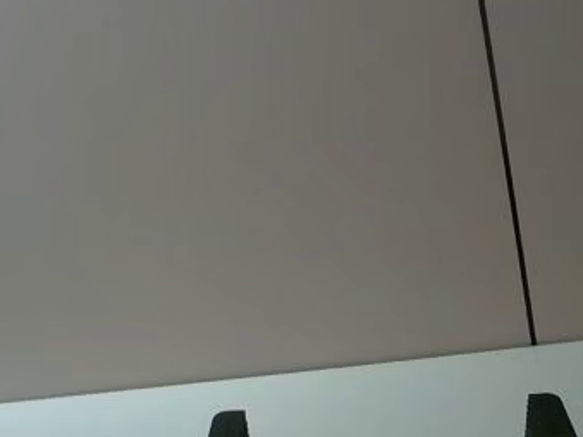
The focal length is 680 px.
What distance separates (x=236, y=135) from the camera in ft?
1.767

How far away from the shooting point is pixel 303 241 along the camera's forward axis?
56.2 centimetres

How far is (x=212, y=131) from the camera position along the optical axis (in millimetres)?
542

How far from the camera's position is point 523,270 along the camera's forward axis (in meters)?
0.527

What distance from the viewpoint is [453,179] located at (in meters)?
0.508

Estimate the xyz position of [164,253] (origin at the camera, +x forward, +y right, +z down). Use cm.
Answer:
(59.9, -10.8, 3.0)

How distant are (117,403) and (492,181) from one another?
394 millimetres

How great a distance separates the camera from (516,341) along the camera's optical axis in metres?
0.549

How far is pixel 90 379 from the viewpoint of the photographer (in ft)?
2.225

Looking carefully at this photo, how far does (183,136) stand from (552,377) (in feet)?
1.131

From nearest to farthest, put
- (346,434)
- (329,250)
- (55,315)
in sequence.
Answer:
(346,434) → (329,250) → (55,315)

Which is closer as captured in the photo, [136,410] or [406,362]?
[406,362]

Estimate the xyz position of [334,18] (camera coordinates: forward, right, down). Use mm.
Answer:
(484, 31, -143)

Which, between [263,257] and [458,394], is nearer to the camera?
[458,394]

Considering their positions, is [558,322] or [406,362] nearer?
[558,322]

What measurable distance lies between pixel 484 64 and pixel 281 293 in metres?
0.255

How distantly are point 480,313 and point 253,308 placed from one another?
196 millimetres

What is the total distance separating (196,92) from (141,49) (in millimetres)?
51

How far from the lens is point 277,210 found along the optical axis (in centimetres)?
55.6

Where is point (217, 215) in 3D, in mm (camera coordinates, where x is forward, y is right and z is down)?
(572, -60, -2)

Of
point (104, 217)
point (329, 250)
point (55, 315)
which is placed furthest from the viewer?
point (55, 315)

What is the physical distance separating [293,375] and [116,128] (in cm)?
25.8

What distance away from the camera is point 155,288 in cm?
61.7
